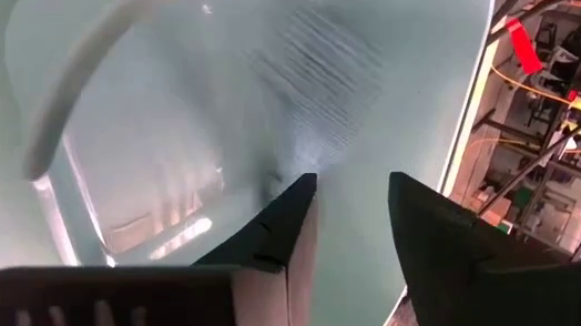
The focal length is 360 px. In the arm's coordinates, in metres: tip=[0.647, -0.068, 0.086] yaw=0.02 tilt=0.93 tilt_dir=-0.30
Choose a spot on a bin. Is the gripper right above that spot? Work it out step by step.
Bin: at (195, 100)
Spot straight below the gripper: (221, 114)
Gap right in the picture ~ -0.009 m
Gap up in the picture ~ 0.010 m
Picture right, in the arm's axes = (cos(yaw), sin(yaw)) = (cos(0.02), sin(0.02)) = (1.000, 0.020)
Picture up, in the arm's axes = (-sin(yaw), cos(yaw)) = (-0.020, 1.000)
Move = gap right * picture right + gap up * picture up = -0.009 * (1.000, 0.020) + 0.010 * (-0.020, 1.000) = (-0.009, 0.010) m
New position = tip + move = (0.647, -0.068) + (-0.009, 0.010) = (0.638, -0.058) m
Length of the move = sqrt((-0.009)**2 + 0.010**2) = 0.013 m
Lined up (within 0.02 m)? 0.013 < 0.02, so yes
